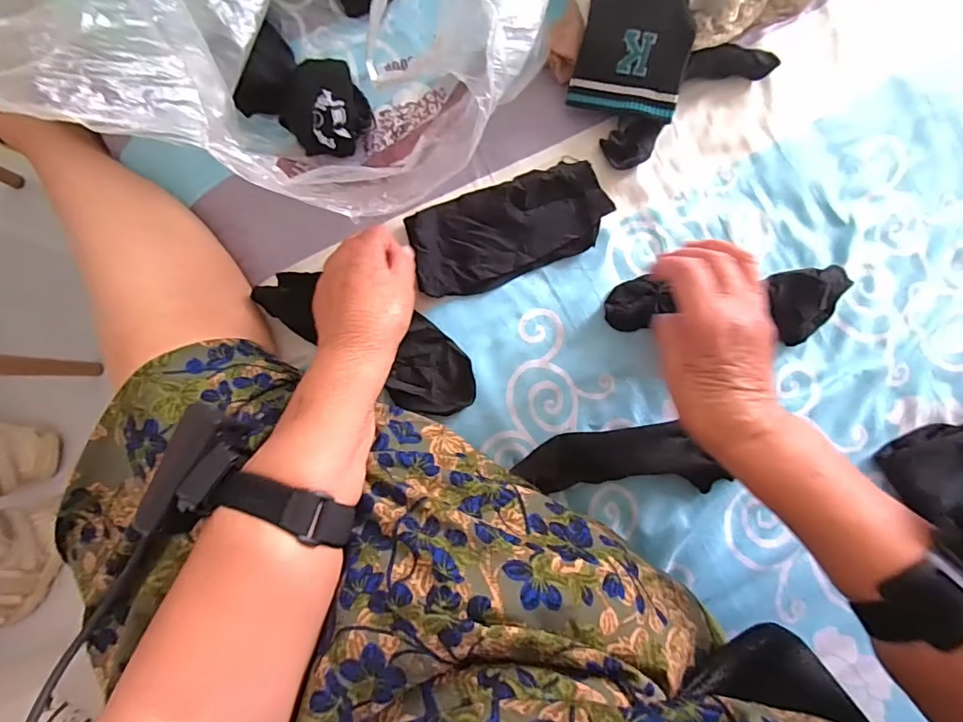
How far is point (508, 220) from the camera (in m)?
0.393
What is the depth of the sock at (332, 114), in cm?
39.3
